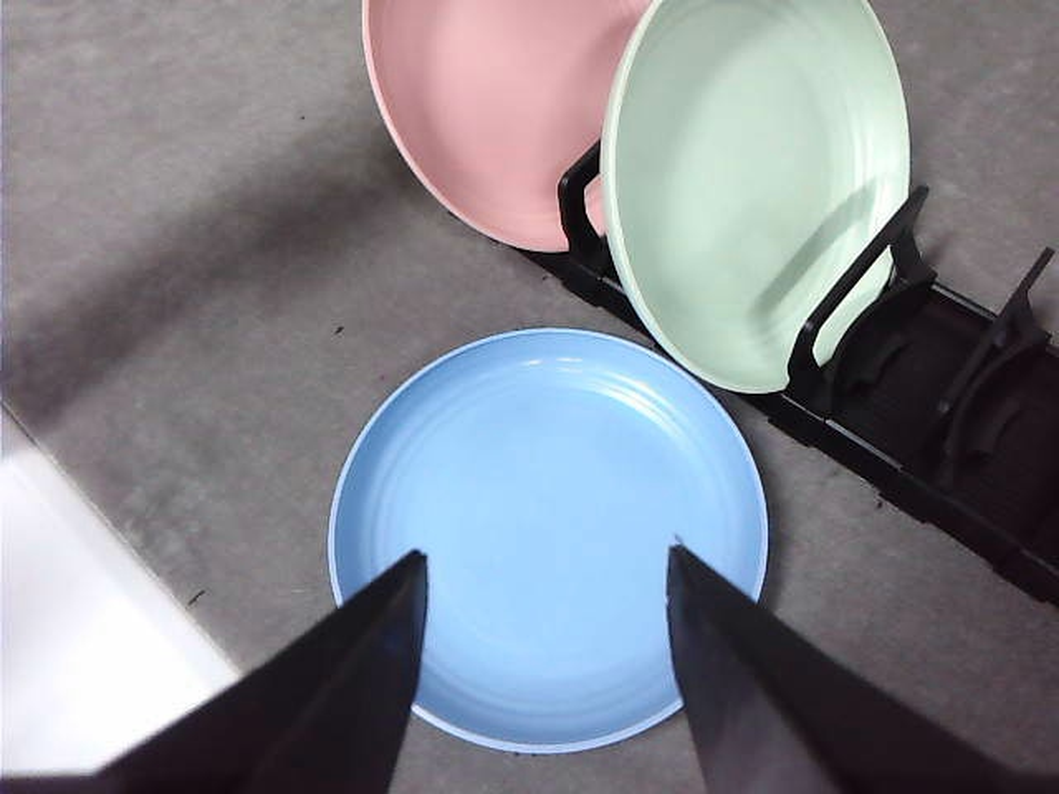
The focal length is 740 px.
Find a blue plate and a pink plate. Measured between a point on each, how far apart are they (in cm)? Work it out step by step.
Blue plate: at (546, 459), depth: about 37.7 cm
Pink plate: at (490, 90), depth: about 41.0 cm
Gap in the image plane: about 20.2 cm
Depth gap = 41.0 - 37.7 = 3.3 cm
Total distance = sqrt(gap in the image plane^2 + depth gap^2) = sqrt(20.2^2 + 3.3^2) = 20.5 cm
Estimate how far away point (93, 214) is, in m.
0.487
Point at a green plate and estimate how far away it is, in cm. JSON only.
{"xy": [755, 131], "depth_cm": 36.9}
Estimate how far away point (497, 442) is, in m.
0.383
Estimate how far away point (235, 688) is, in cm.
8.1
